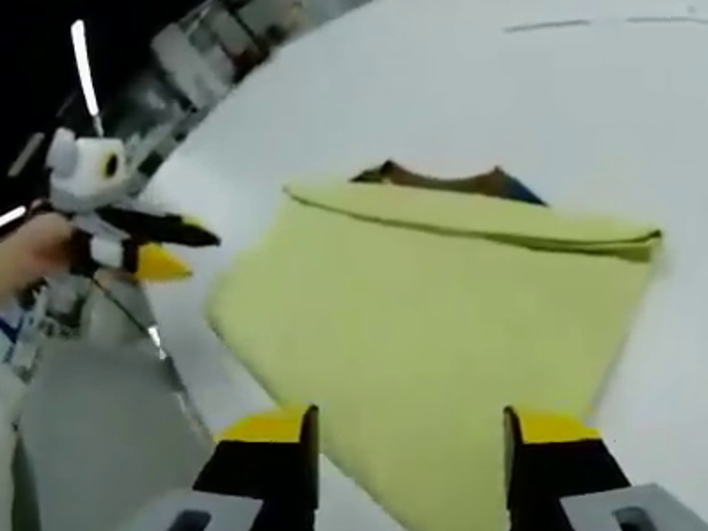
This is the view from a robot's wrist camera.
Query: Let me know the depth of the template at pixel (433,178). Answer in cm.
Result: 29.7cm
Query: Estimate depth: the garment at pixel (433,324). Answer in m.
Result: 0.208m
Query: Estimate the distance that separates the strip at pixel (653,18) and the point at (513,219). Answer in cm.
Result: 32.6cm
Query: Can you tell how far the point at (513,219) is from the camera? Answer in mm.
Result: 215mm
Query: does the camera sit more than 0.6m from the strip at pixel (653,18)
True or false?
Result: false
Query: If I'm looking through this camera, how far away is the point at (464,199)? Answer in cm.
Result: 25.1cm
